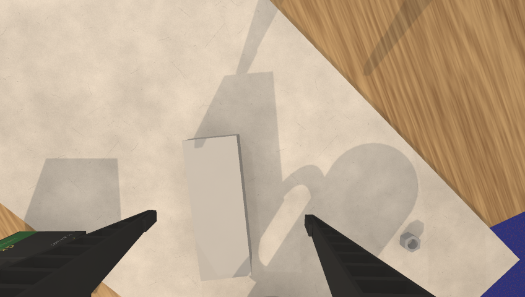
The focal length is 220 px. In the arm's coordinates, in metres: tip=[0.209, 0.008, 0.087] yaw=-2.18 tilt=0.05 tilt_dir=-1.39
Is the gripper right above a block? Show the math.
Block: at (218, 206)
Going straight down, the gripper lands at: (234, 202)
Error right in the picture ≈ -0.014 m
Error up in the picture ≈ -0.003 m
Picture right, in the arm's axes = (cos(yaw), sin(yaw)) = (cos(-2.18), sin(-2.18)) = (-0.572, -0.820)
Picture up, in the arm's axes = (-sin(yaw), cos(yaw)) = (0.820, -0.572)
Move = error right × picture right + error up × picture up = -0.014 × (-0.572, -0.820) + (-0.003) × (0.820, -0.572) = (0.006, 0.013) m
Goal = tip + move = (0.209, 0.008) + (0.006, 0.013) = (0.215, 0.021) m
Distance to move = √(0.006² + 0.013²) = 0.014 m
Lined up (within 0.02 m)? 0.014 < 0.02, so yes
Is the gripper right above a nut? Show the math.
Nut: at (412, 244)
Going straight down, the gripper lands at: (234, 202)
Error right in the picture ≈ 0.183 m
Error up in the picture ≈ -0.055 m
Picture right, in the arm's axes = (cos(yaw), sin(yaw)) = (cos(-2.18), sin(-2.18)) = (-0.572, -0.820)
Picture up, in the arm's axes = (-sin(yaw), cos(yaw)) = (0.820, -0.572)
Move = error right × picture right + error up × picture up = 0.183 × (-0.572, -0.820) + (-0.055) × (0.820, -0.572) = (-0.150, -0.119) m
Goal = tip + move = (0.209, 0.008) + (-0.150, -0.119) = (0.059, -0.111) m
Distance to move = √((-0.150)² + (-0.119)²) = 0.191 m
Lined up (within 0.02 m)? 0.191 ≥ 0.02, so no
